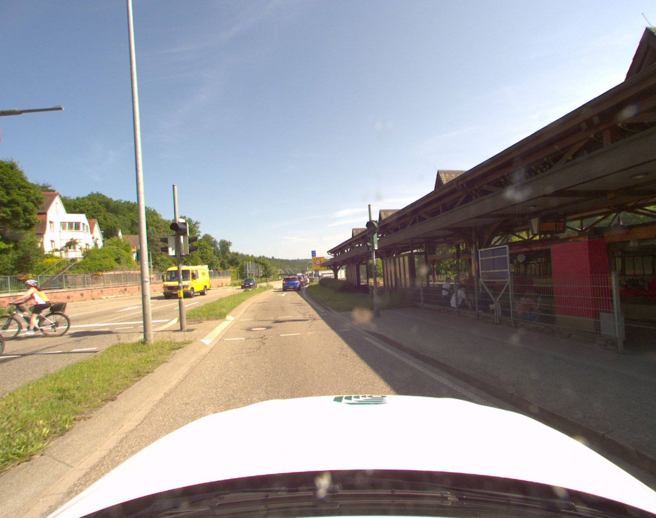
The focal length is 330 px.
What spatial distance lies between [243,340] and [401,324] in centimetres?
423

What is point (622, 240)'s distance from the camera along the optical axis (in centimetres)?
1323

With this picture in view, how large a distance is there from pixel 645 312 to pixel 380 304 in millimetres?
9439

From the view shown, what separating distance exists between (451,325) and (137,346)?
24.1ft

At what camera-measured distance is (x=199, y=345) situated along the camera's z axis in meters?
7.37

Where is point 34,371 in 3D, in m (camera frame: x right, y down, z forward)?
(-5.23, 2.01, 6.27)

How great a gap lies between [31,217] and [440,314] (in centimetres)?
4119

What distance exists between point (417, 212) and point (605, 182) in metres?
10.7

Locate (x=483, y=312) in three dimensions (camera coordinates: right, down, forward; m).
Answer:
(4.41, 1.49, 8.79)

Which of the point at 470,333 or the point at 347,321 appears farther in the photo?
the point at 347,321

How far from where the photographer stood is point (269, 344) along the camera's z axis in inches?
291

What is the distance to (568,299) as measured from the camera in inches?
253

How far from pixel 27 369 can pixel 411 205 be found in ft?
45.2

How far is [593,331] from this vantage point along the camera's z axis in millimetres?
5879

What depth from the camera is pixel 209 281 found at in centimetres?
3344

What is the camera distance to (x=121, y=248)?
170ft

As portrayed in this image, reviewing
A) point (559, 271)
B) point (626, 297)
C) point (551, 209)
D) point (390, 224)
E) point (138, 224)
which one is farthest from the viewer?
point (390, 224)

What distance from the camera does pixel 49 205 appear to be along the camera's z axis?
45.2 meters

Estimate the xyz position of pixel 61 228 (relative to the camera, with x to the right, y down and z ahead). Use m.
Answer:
(-36.33, -3.99, 48.54)

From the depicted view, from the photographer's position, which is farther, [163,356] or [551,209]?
[551,209]

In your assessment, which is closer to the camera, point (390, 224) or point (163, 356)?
point (163, 356)

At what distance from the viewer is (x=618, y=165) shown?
479 cm

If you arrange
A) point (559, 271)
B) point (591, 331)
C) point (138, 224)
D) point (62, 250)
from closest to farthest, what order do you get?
point (591, 331) < point (559, 271) < point (138, 224) < point (62, 250)
